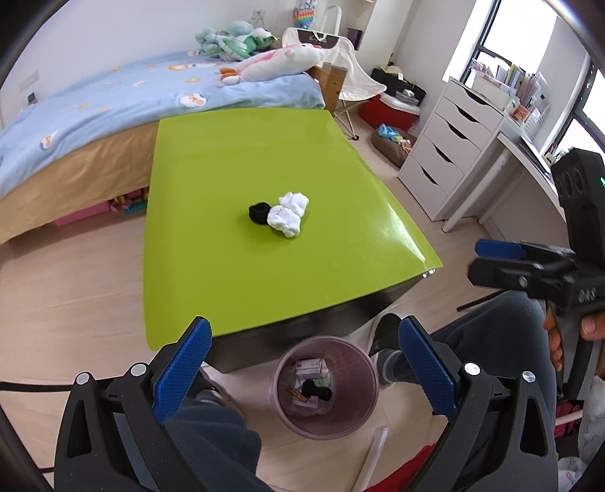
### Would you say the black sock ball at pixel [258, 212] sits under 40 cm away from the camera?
Yes.

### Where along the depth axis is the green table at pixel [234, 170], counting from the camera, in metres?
Approximately 0.386 m.

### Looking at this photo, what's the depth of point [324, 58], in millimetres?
Approximately 1132 mm.

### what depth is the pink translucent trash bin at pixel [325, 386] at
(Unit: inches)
Approximately 21.3 in.

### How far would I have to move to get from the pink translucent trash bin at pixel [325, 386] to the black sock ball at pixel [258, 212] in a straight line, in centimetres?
Approximately 47.6 cm.

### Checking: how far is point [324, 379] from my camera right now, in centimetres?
Approximately 55.4 cm.

